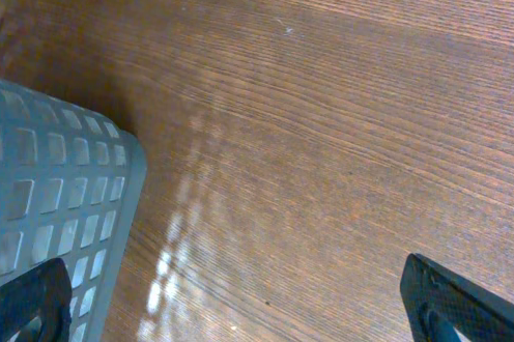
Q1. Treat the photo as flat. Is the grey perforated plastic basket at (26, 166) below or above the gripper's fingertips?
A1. above

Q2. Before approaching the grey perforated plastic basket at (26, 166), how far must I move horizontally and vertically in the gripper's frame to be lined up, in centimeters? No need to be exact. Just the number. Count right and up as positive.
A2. [-13, -2]

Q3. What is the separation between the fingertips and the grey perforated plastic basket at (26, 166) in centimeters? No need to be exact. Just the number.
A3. 17

